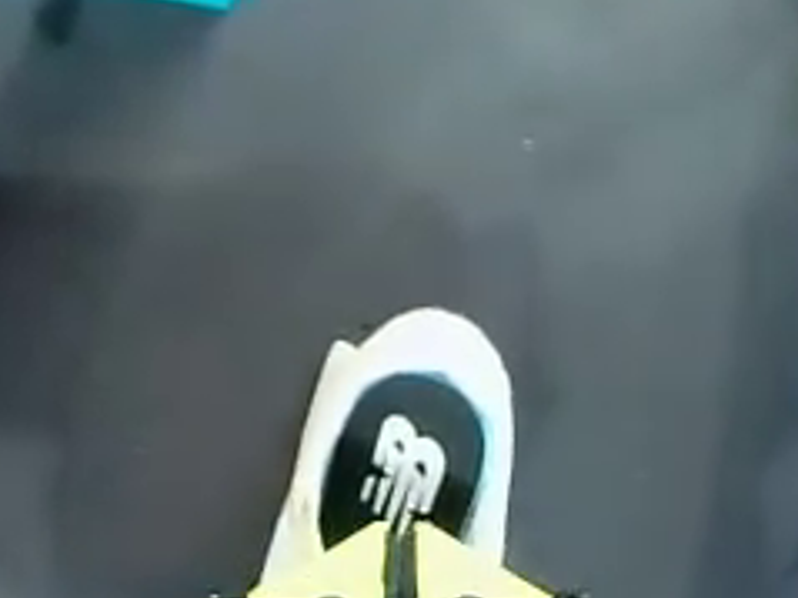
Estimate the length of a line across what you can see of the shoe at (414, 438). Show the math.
Physical size ≈ 8.5 cm
Edges: (297, 452), (513, 428)
Apparent size = sqrt((513 - 297)^2 + (452 - 428)^2) = 217 px
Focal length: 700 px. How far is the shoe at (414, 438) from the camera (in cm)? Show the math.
Distance from the camera = focal length * physical size / apparent size = 700 * 8.5 / 217 = 27.4 cm
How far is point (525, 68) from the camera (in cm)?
41.5
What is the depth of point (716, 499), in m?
0.35
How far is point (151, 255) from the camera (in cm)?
36.4
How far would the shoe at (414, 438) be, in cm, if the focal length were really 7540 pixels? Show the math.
Distance from the camera = focal length * physical size / apparent size = 7540 * 8.5 / 217 = 295.3 cm
